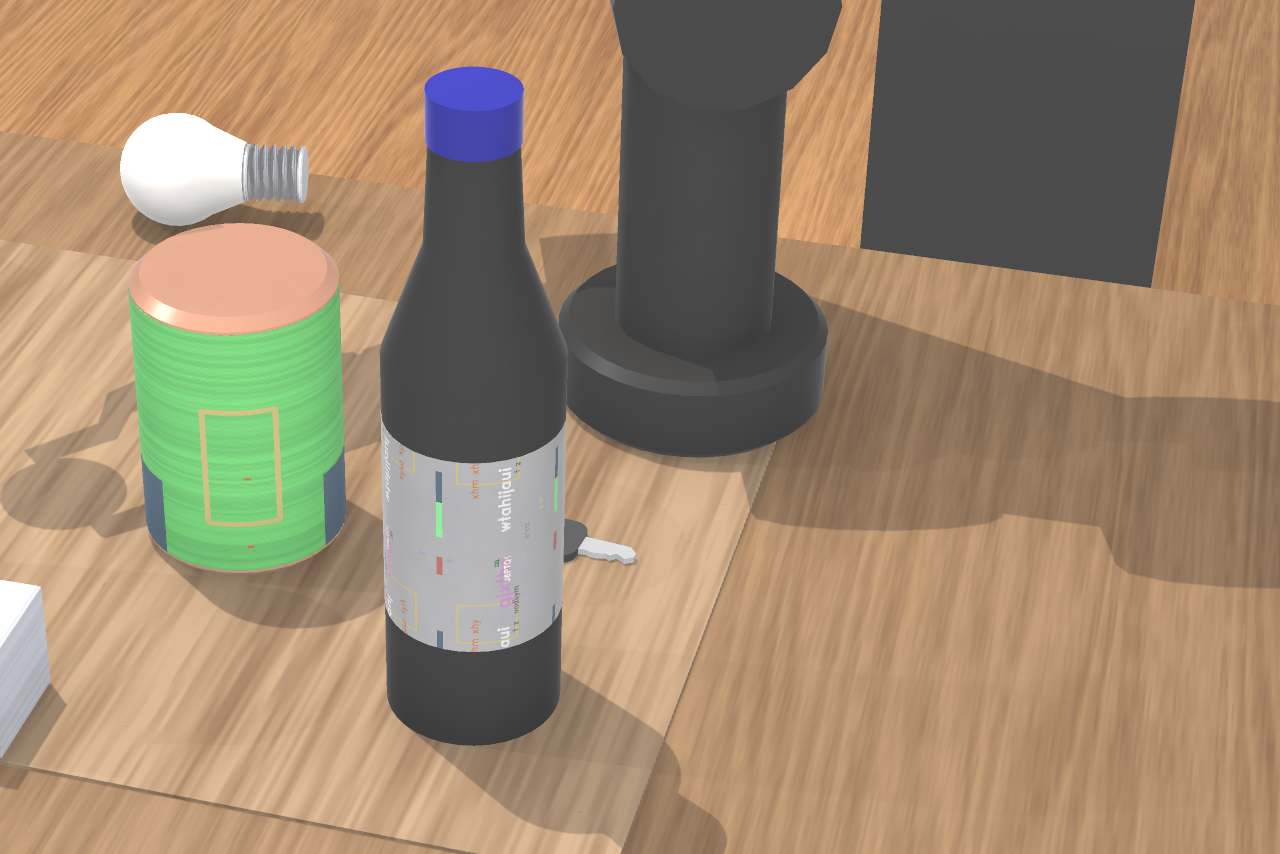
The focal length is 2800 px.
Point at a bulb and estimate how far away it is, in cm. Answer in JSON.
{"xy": [204, 170], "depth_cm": 121.1}
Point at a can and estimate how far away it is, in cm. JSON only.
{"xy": [239, 397], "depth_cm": 97.4}
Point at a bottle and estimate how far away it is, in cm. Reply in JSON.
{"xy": [473, 439], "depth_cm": 87.6}
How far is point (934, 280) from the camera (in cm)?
122.0
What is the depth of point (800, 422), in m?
1.107
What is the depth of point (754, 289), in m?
1.085
